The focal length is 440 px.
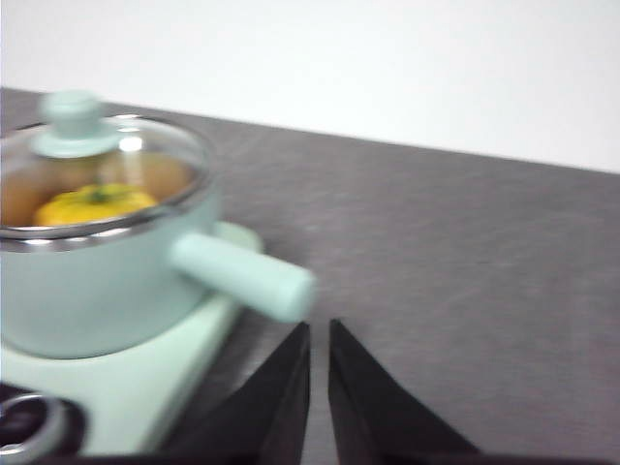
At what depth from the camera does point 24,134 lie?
307 mm

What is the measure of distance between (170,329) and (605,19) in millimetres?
639

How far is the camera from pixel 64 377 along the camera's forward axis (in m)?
0.250

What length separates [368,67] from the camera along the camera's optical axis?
2.185 ft

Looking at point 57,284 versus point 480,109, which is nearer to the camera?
point 57,284

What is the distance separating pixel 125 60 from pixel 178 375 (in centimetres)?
67.8

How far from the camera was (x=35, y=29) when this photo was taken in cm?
77.0

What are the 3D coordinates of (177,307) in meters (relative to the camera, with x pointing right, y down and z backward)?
(-0.090, 0.049, -0.282)

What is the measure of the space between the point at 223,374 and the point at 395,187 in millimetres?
361

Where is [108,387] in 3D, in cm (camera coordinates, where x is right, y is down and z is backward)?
(-11.7, 8.8, -24.6)

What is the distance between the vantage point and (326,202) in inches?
21.48

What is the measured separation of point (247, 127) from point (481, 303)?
0.491m

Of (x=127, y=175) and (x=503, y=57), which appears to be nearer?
(x=127, y=175)

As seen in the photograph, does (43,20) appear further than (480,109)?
Yes

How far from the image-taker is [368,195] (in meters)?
0.569

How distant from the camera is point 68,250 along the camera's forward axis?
0.220 metres

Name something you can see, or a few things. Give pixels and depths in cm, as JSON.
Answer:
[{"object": "pumpkin", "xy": [92, 203], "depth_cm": 30.8}]

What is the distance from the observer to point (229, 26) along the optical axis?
0.684m
